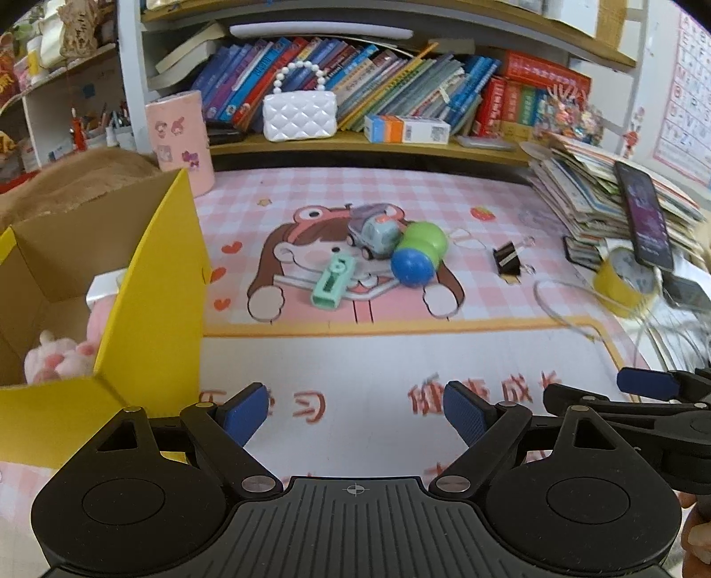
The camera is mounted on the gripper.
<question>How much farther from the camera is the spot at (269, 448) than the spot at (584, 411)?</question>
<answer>approx. 4.6 inches</answer>
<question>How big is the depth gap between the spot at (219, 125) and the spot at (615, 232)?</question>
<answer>approx. 5.3 inches</answer>
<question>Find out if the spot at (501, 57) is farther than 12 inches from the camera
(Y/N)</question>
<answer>Y</answer>
